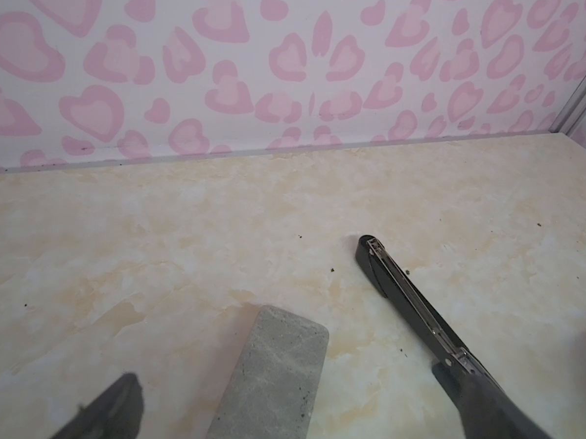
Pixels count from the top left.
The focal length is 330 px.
Q: Which is closer to the camera if you compare the black stapler at x=404, y=290 and the grey speckled block at x=262, y=400? Answer in JSON.
A: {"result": "grey speckled block"}
Q: Guess how far the spot at pixel x=539, y=332 is from the lens. (in centimeters) Answer in JSON.
A: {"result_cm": 35.7}
Q: How far does the grey speckled block at x=262, y=400 sit from the spot at pixel x=294, y=186, in centimeters? Answer in JSON.
A: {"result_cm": 27.8}
Q: The spot at pixel x=130, y=150 vs the spot at pixel x=225, y=258: is the first one nearer the camera? Answer in JSON.
A: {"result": false}
Q: How far away does the spot at pixel x=294, y=186 sit from the point where this was shot, in centimeters? Answer in JSON.
A: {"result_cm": 46.8}
Q: Tell me how far into the scene the spot at pixel x=381, y=425 sits, measured from the camera. (in centimeters) Answer in JSON.
A: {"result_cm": 28.0}
Q: Checking: how far is the spot at pixel x=208, y=240 from my camera right now, in centimeters? Answer in JSON.
A: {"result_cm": 38.6}
Q: Quick one: depth of the spot at pixel x=146, y=68, in centimeters? Answer in JSON.
A: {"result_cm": 41.5}
